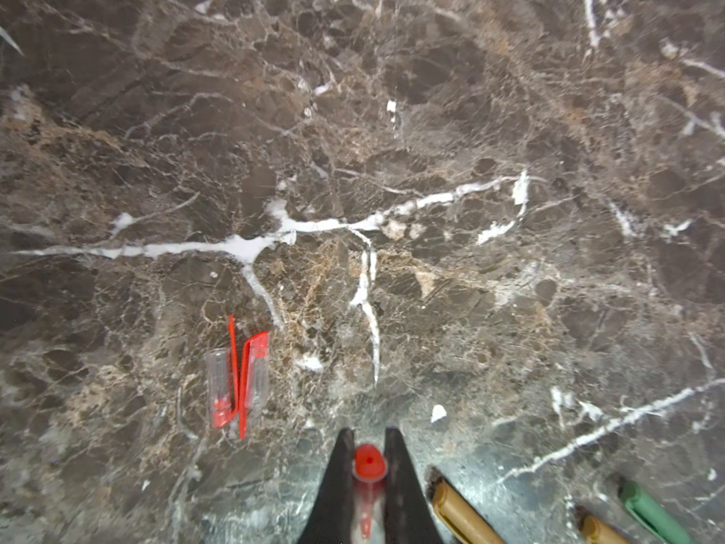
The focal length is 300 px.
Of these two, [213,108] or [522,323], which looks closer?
[213,108]

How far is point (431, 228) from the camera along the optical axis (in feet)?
0.605

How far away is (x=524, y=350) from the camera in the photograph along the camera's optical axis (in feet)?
0.641

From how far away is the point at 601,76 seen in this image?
8.25 inches

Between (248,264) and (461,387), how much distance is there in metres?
0.143

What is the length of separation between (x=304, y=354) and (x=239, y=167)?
0.331ft

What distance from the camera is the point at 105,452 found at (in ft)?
0.496

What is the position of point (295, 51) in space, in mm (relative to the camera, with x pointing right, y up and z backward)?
(-37, 116, -171)

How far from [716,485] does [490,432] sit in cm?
19.8

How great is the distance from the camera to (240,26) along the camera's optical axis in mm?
166

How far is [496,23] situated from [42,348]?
12.03 inches

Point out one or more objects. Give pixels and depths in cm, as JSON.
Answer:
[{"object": "red pen cap", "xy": [369, 464], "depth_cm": 8.3}]

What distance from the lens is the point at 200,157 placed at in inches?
6.35

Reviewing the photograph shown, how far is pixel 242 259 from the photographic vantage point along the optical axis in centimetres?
16.4

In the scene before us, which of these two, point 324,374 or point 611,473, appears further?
point 611,473

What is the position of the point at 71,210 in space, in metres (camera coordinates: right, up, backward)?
(-0.140, 0.028, -0.150)

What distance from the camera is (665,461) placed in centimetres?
21.5
